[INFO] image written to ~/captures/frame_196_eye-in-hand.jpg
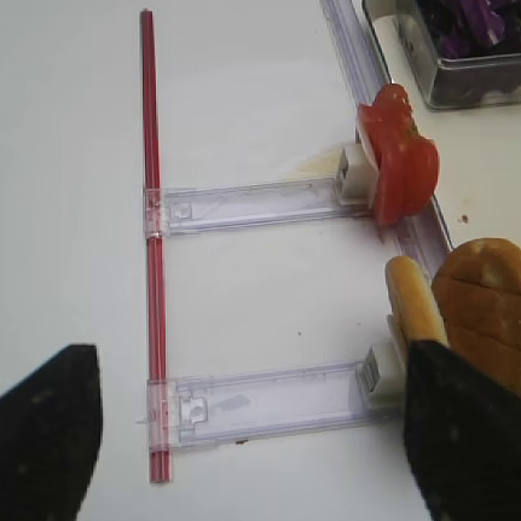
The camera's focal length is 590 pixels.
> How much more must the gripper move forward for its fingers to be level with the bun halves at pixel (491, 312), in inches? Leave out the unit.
6
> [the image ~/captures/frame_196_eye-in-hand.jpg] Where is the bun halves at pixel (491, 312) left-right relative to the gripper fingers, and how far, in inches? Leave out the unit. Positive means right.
+5
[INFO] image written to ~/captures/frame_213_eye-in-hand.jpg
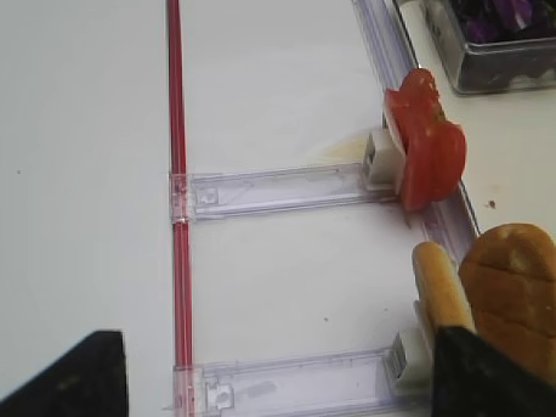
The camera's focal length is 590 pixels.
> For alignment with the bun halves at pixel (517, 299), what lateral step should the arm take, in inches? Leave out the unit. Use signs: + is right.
+5
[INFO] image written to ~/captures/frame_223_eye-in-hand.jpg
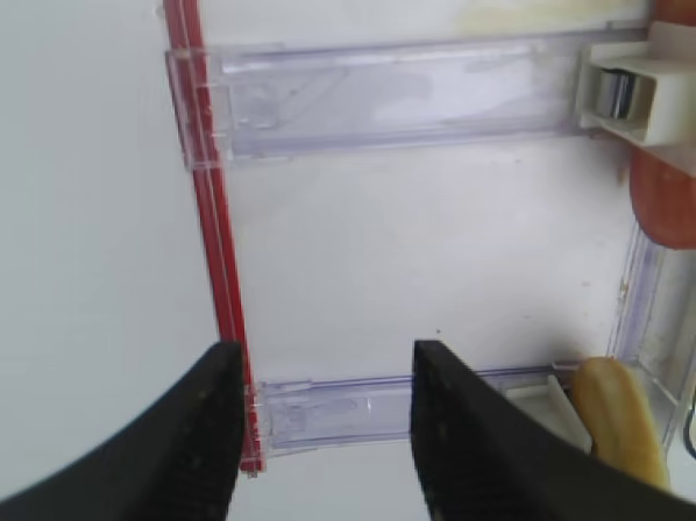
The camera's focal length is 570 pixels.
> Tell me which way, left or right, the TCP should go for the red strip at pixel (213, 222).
left
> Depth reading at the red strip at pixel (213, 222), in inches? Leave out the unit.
8
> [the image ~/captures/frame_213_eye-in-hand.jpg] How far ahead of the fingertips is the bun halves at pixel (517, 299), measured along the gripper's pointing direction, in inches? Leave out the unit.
6
